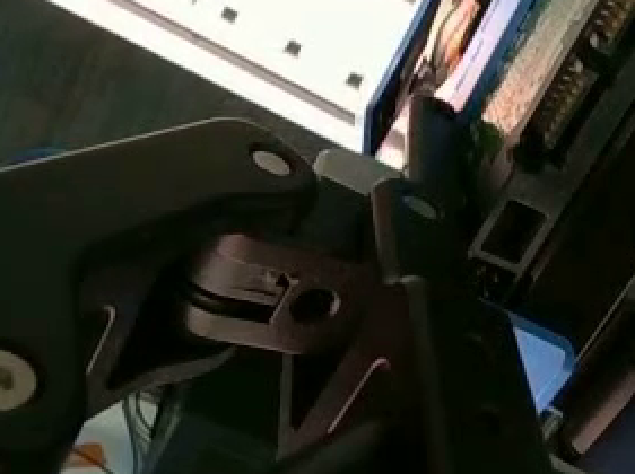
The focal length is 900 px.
Estimate, in the real 3D scene, the distance from the spot at pixel [270, 296] to the spot at pixel [96, 380]. No need to be exact. Spell it out. two centimetres
How far does the spot at pixel [105, 305] lie from the point of view of this shot? No need to be exact. Spell it out. nine centimetres
Depth reading at the spot at pixel [96, 380]? No need to be exact. Spell it out. ten centimetres
what depth is the spot at pixel [272, 199] at
No need to be exact. Spell it out. eleven centimetres
From the camera's point of view, is the spot at pixel [525, 265] more than 10 centimetres away? yes
Please estimate how far the spot at pixel [157, 276] lies from the spot at pixel [514, 41]. No need to be exact. Spell it out. eight centimetres
What's the distance to the spot at pixel [270, 296] from the camera position? No need to be exact. Spell it out. eleven centimetres
